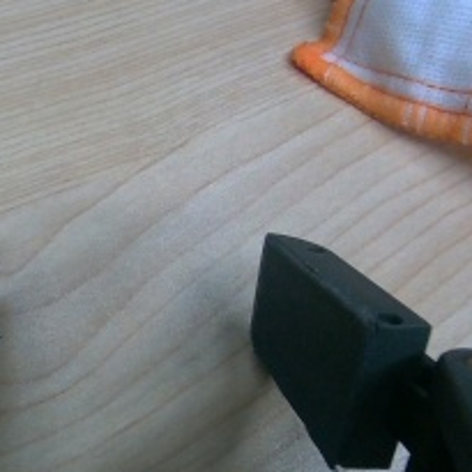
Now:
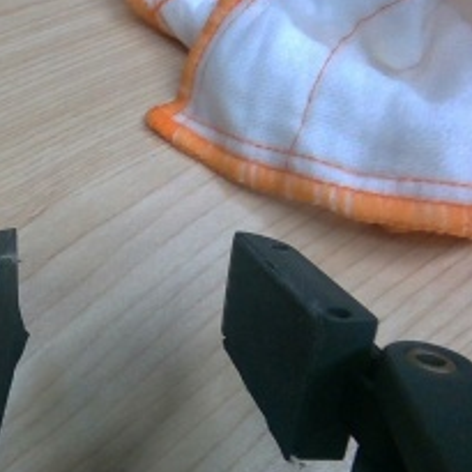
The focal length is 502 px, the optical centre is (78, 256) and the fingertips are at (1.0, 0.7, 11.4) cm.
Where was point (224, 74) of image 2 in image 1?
[396, 5]
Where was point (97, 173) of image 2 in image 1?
[241, 108]
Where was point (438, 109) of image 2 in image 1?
out of view
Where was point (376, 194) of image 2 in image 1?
out of view
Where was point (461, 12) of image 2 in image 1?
out of view
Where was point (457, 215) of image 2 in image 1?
out of view
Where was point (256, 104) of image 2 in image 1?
[435, 38]
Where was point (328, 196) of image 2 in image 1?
out of view
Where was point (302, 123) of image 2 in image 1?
out of view
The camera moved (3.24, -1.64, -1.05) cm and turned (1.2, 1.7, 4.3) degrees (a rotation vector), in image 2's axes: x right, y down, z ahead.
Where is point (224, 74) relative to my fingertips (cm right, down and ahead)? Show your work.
Same point in image 1: (396, 5)
Lens distortion: small
Corrected for the turn = (396, 5) rotated by (-1.2, -1.7, -4.3) degrees = (354, 0)
Shift in x = 354 - 224 = 130 px
Pixels from centre = 354 - 78 = 276 px
Depth = (focal length · move right - pixels from centre · move ahead) / shift = (502 · 3.24 - 276 · (-1.05)) / 130 = (1626.48 - (-289.8)) / 130 = 1916.28 / 130 = 14.7 cm
Right of the camera = (x - centre x) · depth / focal length = (224 - 78) · 14.7 / 502 = 4.3 cm
Down from the camera = (y - centre y) · depth / focal length = (74 - 256) · 14.7 / 502 = -5.3 cm
From the fingertips = (right, down, depth) - fingertips = (4.3, -5.3, 14.7) - (1.0, 0.7, 11.4) = (3.3, -6.0, 3.3) cm
Between the fingers? no
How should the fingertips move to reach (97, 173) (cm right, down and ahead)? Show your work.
Same point in image 1: (241, 108)
Lens distortion: small
Corrected for the turn = (241, 108) rotated by (-1.2, -1.7, -4.3) degrees = (213, 110)
Shift in x = 213 - 97 = 116 px
Pixels from centre = 213 - 78 = 135 px
Depth = (focal length · move right - pixels from centre · move ahead) / shift = (502 · 3.24 - 135 · (-1.05)) / 116 = (1626.48 - (-141.75)) / 116 = 1768.23 / 116 = 15.2 cm
Right of the camera = (x - centre x) · depth / focal length = (97 - 78) · 15.2 / 502 = 0.6 cm
Down from the camera = (y - centre y) · depth / focal length = (173 - 256) · 15.2 / 502 = -2.5 cm
From the fingertips = (right, down, depth) - fingertips = (0.6, -2.5, 15.2) - (1.0, 0.7, 11.4) = (-0.4, -3.2, 3.8) cm
Between the fingers? no
